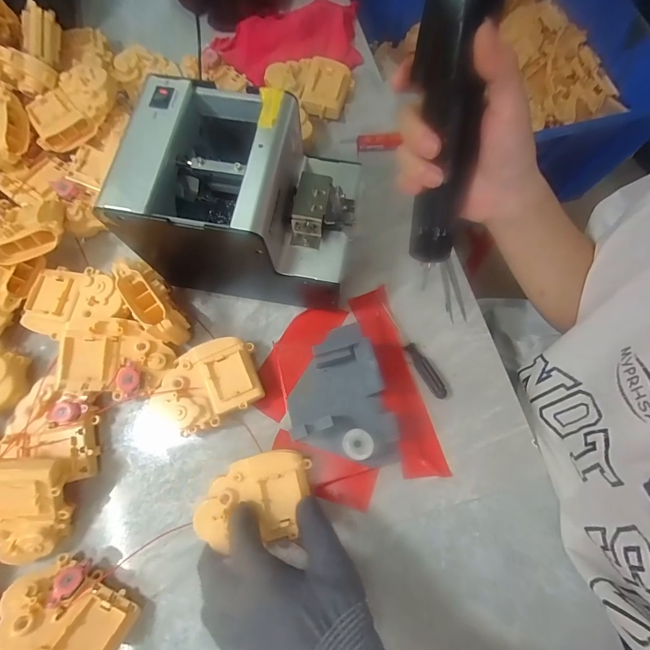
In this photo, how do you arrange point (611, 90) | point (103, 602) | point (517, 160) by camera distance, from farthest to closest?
1. point (611, 90)
2. point (103, 602)
3. point (517, 160)

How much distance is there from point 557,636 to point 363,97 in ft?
1.876

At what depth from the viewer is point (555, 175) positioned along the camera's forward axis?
0.594 metres

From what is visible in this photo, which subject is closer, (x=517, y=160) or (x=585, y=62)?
(x=517, y=160)

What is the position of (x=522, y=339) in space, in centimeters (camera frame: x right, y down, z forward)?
(23.5, 1.7, 42.2)

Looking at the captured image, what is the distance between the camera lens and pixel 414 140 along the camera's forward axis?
23.6cm

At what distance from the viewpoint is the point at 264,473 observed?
0.303m

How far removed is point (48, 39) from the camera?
408mm

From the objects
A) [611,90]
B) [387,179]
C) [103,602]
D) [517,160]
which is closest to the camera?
[517,160]

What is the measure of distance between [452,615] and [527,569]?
0.076 m

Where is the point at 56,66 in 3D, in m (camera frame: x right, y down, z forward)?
(-0.318, -0.305, 0.419)

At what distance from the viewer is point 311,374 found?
0.346 metres

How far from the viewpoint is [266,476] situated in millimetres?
303

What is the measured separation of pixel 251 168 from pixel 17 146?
314 millimetres

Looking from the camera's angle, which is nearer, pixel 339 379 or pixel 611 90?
pixel 339 379

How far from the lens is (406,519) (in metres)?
0.320

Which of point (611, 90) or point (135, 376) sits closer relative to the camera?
point (135, 376)

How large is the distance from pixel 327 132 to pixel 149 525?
0.470 meters

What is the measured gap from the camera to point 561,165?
1.881ft

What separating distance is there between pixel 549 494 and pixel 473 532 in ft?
0.255

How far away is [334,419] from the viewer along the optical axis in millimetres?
338

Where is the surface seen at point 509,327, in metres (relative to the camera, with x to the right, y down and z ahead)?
(0.234, 0.003, 0.451)

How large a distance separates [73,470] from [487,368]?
15.67 inches
